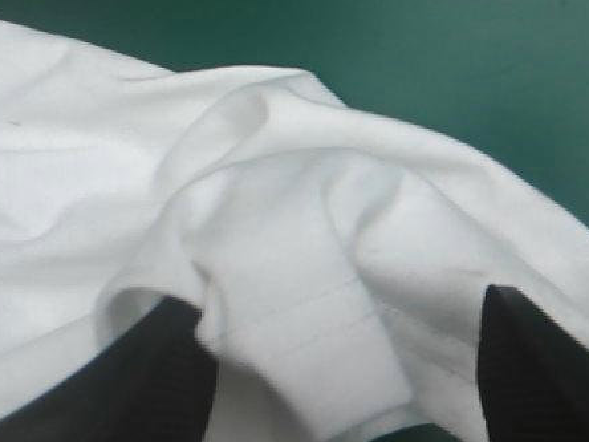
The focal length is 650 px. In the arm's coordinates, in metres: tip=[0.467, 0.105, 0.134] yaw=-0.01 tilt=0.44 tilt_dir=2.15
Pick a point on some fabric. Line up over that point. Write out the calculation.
Fabric: at (96, 181)
Going straight down, the gripper lands at: (372, 305)
Gap right in the picture ≈ -0.079 m
Gap up in the picture ≈ 0.024 m
Picture right, in the arm's axes = (cos(yaw), sin(yaw)) = (cos(-0.01), sin(-0.01)) = (1.000, -0.010)
Picture up, in the arm's axes = (-sin(yaw), cos(yaw)) = (0.010, 1.000)
Move = gap right · picture right + gap up · picture up = -0.079 · (1.000, -0.010) + 0.024 · (0.010, 1.000) = (-0.079, 0.025) m
Goal = tip + move = (0.467, 0.105) + (-0.079, 0.025) = (0.388, 0.130) m
Distance to move = √((-0.079)² + 0.025²) = 0.083 m
Lined up before moving (within 0.02 m)? 0.083 ≥ 0.02, so no
